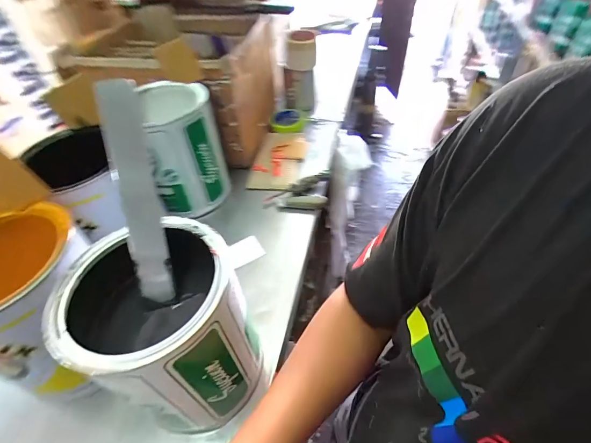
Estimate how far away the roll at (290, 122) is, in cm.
82.7
